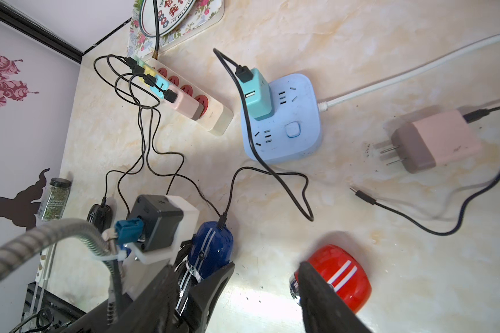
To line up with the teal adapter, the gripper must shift right.
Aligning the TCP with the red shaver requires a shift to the right.
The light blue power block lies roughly 173mm from the fingertips.
